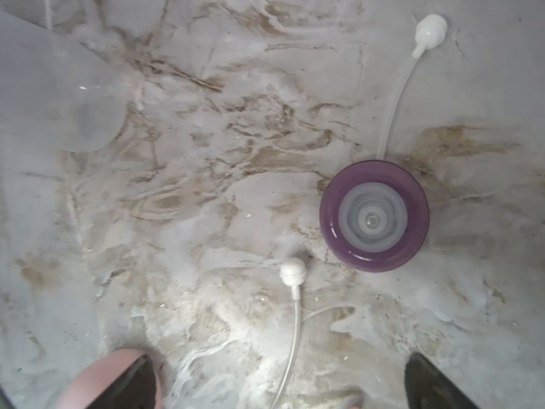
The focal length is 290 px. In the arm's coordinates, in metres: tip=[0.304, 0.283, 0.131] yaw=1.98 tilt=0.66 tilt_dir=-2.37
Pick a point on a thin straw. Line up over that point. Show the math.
Thin straw: pixel (296, 330)
Spot straight below the gripper: (326, 309)
Error right in the image ≈ -0.020 m
Error up in the image ≈ -0.014 m
Image right, in the arm's axes = (cos(yaw), sin(yaw)) = (cos(1.98), sin(1.98)) = (-0.398, 0.917)
Image up, in the arm's axes = (-sin(yaw), cos(yaw)) = (-0.917, -0.398)
Move = error right × image right + error up × image up = -0.020 × (-0.398, 0.917) + (-0.014) × (-0.917, -0.398) = (0.021, -0.013) m
Target = tip + move = (0.304, 0.283) + (0.021, -0.013) = (0.325, 0.270) m
Length of the move = √(0.021² + (-0.013)²) = 0.025 m
Lined up to begin with (within 0.02 m)? 0.025 ≥ 0.02, so no
